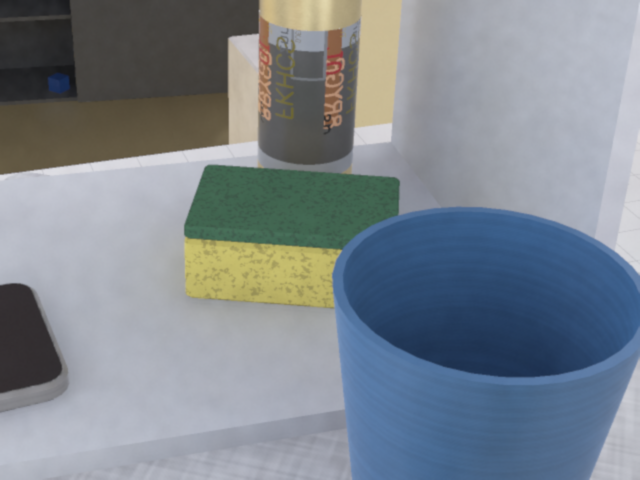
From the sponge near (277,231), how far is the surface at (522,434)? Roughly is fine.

It comes to 7 inches.

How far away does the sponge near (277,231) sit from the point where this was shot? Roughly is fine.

It's roughly 18 inches from the lens.

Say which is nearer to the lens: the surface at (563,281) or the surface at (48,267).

That would be the surface at (563,281).

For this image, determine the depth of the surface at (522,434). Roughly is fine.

Around 11 inches.

